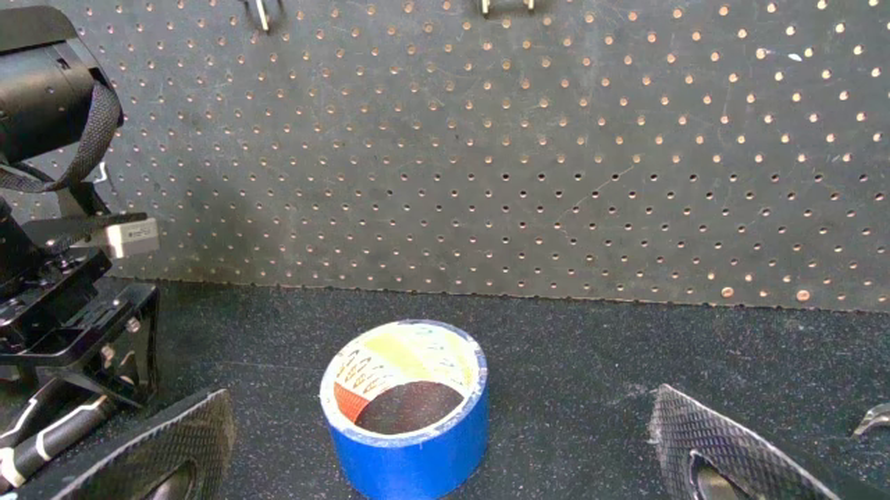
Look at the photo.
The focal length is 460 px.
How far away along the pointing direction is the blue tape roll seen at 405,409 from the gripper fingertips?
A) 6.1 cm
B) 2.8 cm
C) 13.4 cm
C)
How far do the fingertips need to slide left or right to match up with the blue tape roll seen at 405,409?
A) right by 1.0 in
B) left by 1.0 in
B)
